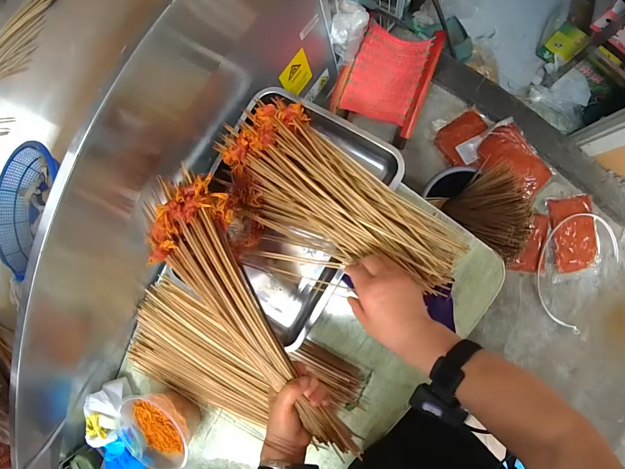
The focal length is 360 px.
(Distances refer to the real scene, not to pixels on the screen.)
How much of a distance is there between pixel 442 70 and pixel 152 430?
4.203ft

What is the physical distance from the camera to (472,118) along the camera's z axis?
3.442ft

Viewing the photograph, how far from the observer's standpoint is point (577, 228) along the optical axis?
0.98 metres

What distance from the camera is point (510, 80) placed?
1.27m

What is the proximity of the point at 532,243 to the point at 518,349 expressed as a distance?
1.217ft

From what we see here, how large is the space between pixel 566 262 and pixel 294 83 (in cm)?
101.9

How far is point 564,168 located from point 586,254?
0.31 meters

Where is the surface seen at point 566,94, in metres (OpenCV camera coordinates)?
(0.997, -0.602, 1.102)

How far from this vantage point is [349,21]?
25.97 inches

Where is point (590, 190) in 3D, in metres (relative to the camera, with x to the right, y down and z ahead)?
(0.970, -0.184, 0.983)

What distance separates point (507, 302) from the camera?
1055 mm

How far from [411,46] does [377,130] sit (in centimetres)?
34.1

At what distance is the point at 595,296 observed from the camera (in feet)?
3.17

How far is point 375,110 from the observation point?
2.778 ft

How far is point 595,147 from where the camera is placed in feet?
2.96

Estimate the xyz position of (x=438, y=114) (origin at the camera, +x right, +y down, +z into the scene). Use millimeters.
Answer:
(398, -397, 1072)

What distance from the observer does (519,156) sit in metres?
1.00
